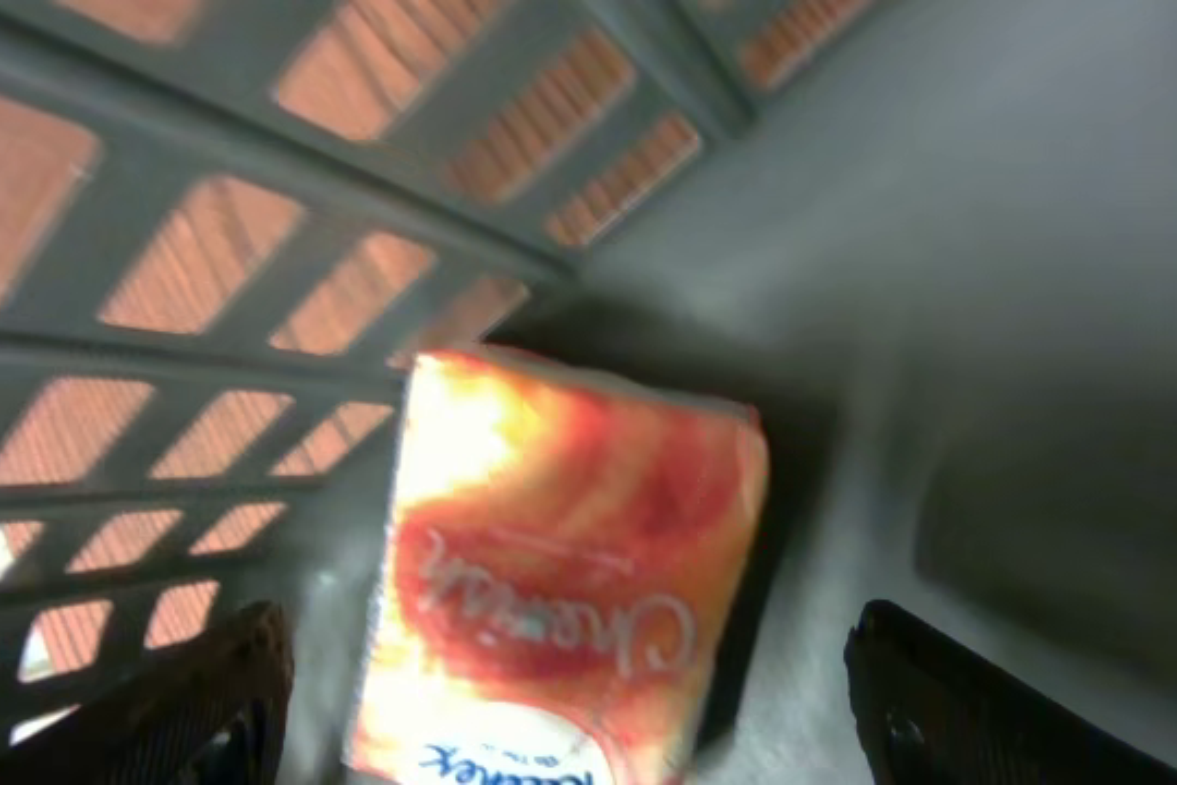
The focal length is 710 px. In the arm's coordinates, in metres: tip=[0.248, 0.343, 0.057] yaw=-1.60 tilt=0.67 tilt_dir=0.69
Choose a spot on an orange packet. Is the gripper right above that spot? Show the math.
Orange packet: pixel (580, 482)
Spot straight below the gripper: (579, 630)
Offset right in the image ≈ 0.001 m
Offset up in the image ≈ 0.021 m
Image right, in the arm's axes = (cos(yaw), sin(yaw)) = (cos(-1.60), sin(-1.60)) = (-0.029, -1.000)
Image up, in the arm's axes = (-sin(yaw), cos(yaw)) = (1.000, -0.029)
Move = offset right × image right + offset up × image up = 0.001 × (-0.029, -1.000) + 0.021 × (1.000, -0.029) = (0.021, -0.002) m
New position = tip + move = (0.248, 0.343) + (0.021, -0.002) = (0.269, 0.341) m
Length of the move = √(0.021² + (-0.002)²) = 0.021 m
Lined up (within 0.02 m)? 0.021 ≥ 0.02, so no
